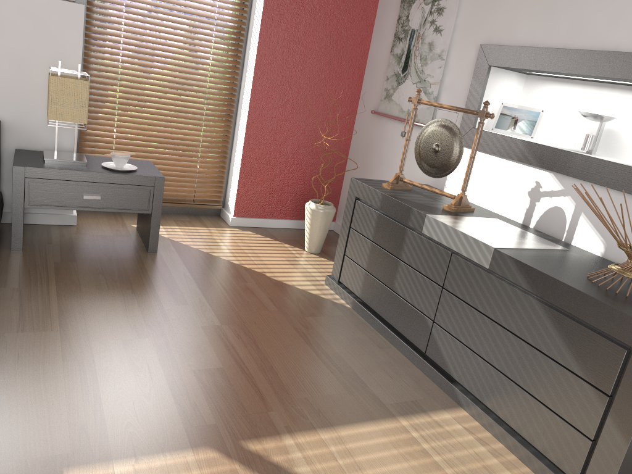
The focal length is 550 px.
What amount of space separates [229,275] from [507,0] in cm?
195

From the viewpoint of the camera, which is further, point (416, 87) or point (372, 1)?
point (372, 1)

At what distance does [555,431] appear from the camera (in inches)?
67.2

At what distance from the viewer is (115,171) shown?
2809 millimetres

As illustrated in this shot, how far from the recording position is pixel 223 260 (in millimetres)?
3069

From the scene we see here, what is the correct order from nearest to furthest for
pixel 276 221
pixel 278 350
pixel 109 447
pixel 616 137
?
pixel 109 447
pixel 278 350
pixel 616 137
pixel 276 221

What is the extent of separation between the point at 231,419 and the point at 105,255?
1447 mm

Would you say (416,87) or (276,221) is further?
(276,221)

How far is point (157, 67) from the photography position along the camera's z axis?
3.35 metres

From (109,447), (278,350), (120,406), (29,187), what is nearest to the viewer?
(109,447)

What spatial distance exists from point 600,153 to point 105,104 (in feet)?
8.95

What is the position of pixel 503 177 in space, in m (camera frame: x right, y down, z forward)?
(0.91, -0.29, 2.65)

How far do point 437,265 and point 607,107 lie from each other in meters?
1.10

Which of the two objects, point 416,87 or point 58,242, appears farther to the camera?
point 416,87

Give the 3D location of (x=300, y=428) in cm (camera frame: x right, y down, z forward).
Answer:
(-5, 61, 175)

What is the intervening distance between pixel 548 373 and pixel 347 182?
2.41 meters

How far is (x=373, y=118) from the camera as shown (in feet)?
12.1

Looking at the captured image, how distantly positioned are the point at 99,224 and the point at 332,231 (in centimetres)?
162

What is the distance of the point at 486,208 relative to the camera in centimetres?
275

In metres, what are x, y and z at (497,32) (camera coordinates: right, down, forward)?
(0.90, -1.01, 2.71)

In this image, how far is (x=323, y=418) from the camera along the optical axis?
1.82 metres

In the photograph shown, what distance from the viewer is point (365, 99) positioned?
376 centimetres

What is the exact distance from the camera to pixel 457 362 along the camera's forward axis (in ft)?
6.88
